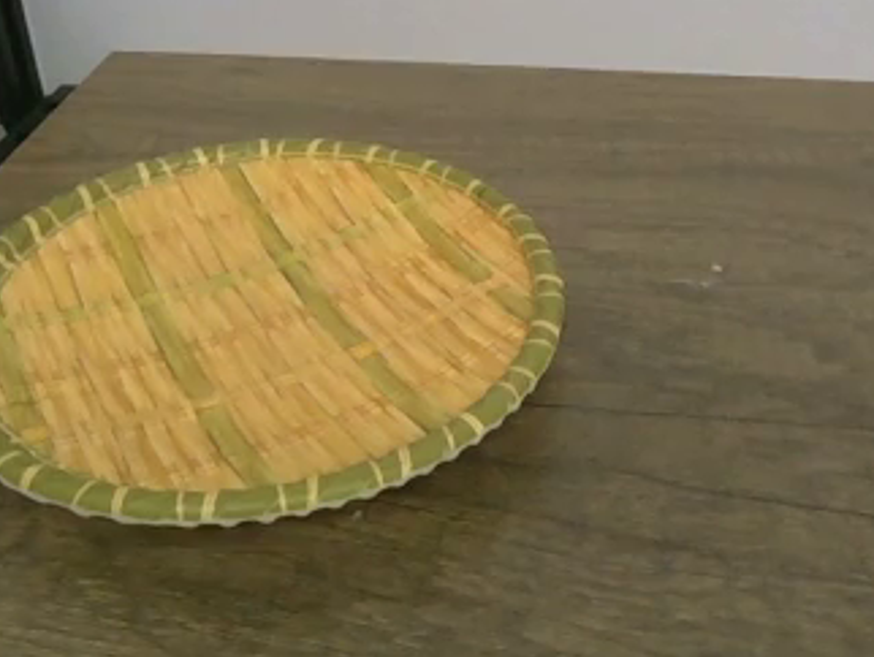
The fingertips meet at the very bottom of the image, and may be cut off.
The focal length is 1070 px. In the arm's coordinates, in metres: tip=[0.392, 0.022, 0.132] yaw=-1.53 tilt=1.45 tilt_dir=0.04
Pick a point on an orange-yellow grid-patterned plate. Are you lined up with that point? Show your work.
Orange-yellow grid-patterned plate: at (248, 324)
Where the gripper would land if it went straight down: below the image
Gap right in the image ≈ -0.053 m
Gap up in the image ≈ 0.199 m
Image right, in the arm's axes = (cos(yaw), sin(yaw)) = (cos(-1.53), sin(-1.53)) = (0.041, -0.999)
Image up, in the arm's axes = (-sin(yaw), cos(yaw)) = (0.999, 0.041)
Move = gap right × image right + gap up × image up = -0.053 × (0.041, -0.999) + 0.199 × (0.999, 0.041) = (0.197, 0.061) m
New position = tip + move = (0.392, 0.022) + (0.197, 0.061) = (0.589, 0.083) m
Length of the move = √(0.197² + 0.061²) = 0.206 m
Lined up (within 0.02 m)? 0.206 ≥ 0.02, so no
